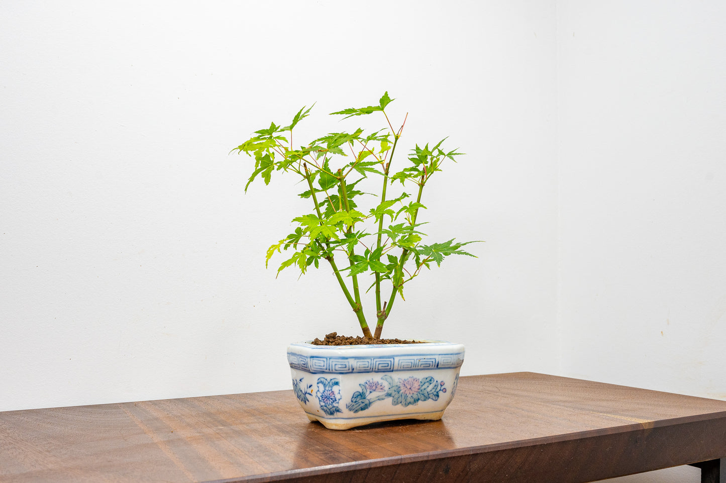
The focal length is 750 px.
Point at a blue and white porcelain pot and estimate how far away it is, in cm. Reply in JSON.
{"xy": [375, 381], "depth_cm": 58.6}
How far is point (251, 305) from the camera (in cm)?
82.5
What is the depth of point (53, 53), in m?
0.745
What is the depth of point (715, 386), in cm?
80.2
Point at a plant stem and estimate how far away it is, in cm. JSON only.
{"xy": [380, 236], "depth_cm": 64.9}
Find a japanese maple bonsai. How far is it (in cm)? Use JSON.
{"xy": [354, 205], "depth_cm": 67.4}
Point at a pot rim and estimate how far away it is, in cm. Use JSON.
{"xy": [371, 346], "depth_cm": 59.6}
